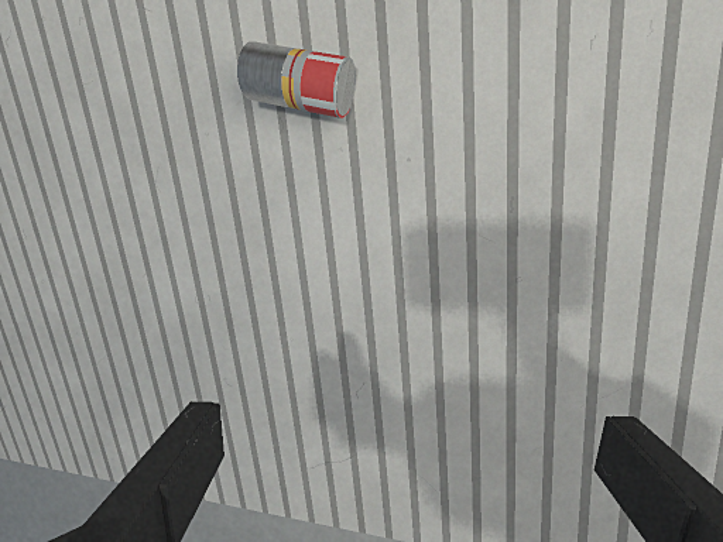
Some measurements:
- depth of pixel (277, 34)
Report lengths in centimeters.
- The depth is 19.4 cm.
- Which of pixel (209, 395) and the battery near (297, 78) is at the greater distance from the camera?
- I'd go with pixel (209, 395).
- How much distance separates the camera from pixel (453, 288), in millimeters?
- That's 202 mm.
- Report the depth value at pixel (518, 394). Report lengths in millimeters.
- It's roughly 207 mm from the lens.
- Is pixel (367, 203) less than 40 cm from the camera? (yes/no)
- Yes
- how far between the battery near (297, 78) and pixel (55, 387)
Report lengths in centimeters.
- Somewhere around 33.2 cm.
